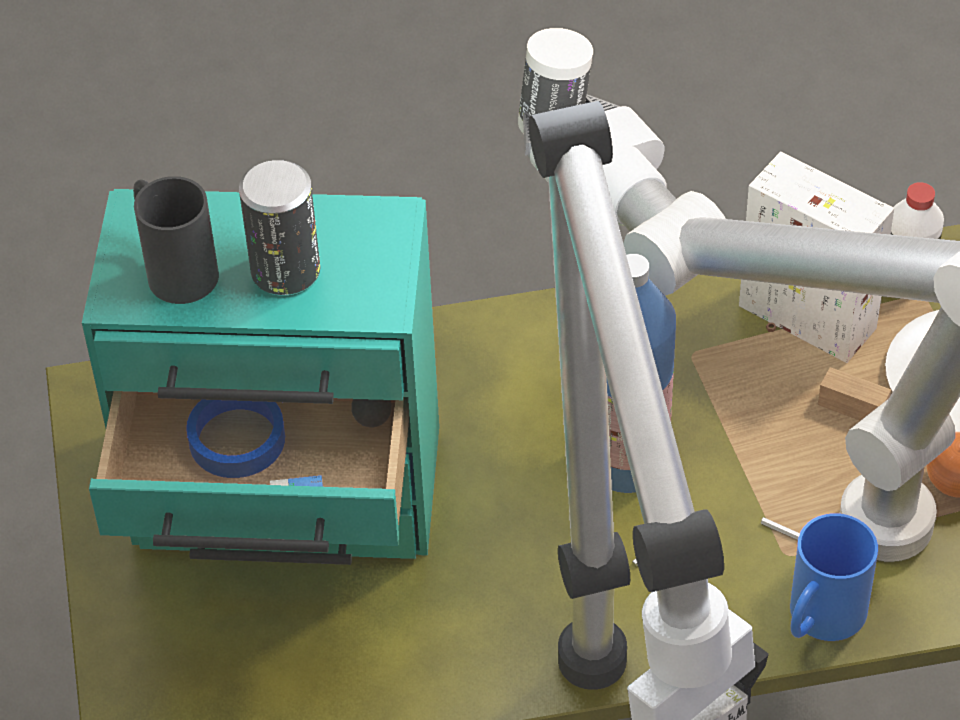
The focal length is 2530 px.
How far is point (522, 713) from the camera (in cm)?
249.2
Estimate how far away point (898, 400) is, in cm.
242.8
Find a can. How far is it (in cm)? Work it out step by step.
Pixel: (280, 227)
Endpoints: (271, 161), (290, 294)
Size in the image = √((290 − 271)² + (294 − 161)²) = 134 px
Real size ≈ 13.1 cm
Distance = focal length × real size ÷ size in the image = 2530 × 13.1 ÷ 134 = 247.3 cm
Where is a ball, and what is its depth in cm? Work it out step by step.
Pixel: (371, 411)
Endpoints: (352, 413), (390, 413)
Size in the image = 390 − 352 = 38 px
Real size ≈ 3.7 cm
Distance = focal length × real size ÷ size in the image = 2530 × 3.7 ÷ 38 = 246.3 cm
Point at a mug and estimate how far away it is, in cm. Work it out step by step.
Pixel: (829, 595)
Endpoints: (826, 640), (841, 514)
Size in the image = √((841 − 826)² + (640 − 514)²) = 127 px
Real size ≈ 13.1 cm
Distance = focal length × real size ÷ size in the image = 2530 × 13.1 ÷ 127 = 261.0 cm
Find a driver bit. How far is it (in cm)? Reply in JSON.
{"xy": [780, 528], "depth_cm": 261.8}
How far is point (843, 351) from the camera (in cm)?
275.4
